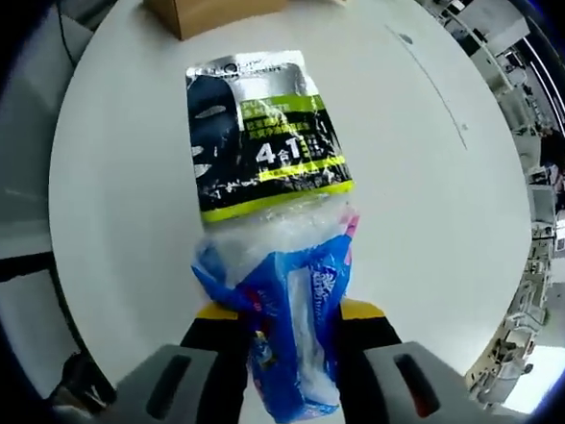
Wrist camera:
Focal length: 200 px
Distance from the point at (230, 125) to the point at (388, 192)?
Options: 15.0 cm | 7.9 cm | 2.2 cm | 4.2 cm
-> 15.0 cm
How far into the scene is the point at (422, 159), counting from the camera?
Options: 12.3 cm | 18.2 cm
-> 18.2 cm
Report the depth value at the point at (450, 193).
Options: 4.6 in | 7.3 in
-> 7.3 in
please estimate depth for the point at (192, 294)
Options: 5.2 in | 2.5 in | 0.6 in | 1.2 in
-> 5.2 in
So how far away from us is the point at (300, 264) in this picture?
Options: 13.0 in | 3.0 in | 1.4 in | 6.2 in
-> 3.0 in
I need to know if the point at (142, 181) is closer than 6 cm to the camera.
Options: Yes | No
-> No
